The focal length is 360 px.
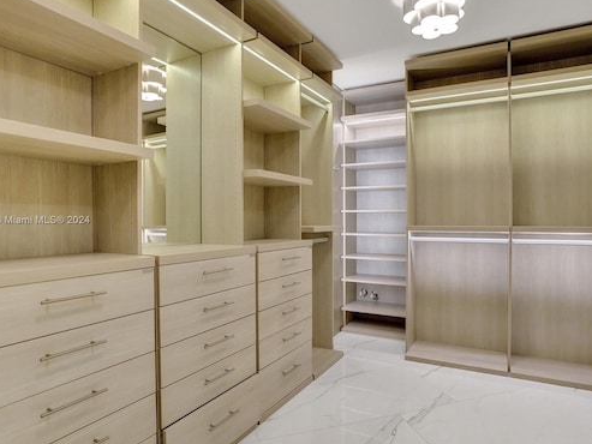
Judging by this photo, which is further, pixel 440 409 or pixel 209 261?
pixel 440 409

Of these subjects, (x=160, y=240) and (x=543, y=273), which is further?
(x=543, y=273)

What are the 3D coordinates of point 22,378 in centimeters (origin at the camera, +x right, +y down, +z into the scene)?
(-82, 47, 114)

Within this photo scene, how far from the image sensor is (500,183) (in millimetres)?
2976

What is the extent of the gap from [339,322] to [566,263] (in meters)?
2.15

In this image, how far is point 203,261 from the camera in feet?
5.79

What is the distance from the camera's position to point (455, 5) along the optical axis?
2062mm

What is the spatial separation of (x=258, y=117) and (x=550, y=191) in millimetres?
2380

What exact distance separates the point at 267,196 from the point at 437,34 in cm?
163

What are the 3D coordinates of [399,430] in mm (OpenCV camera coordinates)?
(581, 1162, 1980)

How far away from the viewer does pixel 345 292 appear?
3849 millimetres

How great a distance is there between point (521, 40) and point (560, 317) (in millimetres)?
2196

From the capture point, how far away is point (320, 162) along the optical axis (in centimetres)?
321

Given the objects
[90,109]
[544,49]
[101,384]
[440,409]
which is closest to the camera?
[101,384]

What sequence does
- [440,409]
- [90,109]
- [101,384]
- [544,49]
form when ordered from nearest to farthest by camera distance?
1. [101,384]
2. [90,109]
3. [440,409]
4. [544,49]

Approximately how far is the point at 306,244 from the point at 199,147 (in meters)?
0.97

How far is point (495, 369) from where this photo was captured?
2679 millimetres

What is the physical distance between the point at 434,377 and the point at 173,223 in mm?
2171

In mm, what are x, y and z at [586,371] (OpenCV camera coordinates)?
(2186, 1123, 2564)

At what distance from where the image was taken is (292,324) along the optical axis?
2.43 m

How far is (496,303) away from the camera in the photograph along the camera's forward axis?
9.97ft

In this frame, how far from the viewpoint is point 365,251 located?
4010 mm

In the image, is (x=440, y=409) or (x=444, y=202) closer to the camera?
(x=440, y=409)
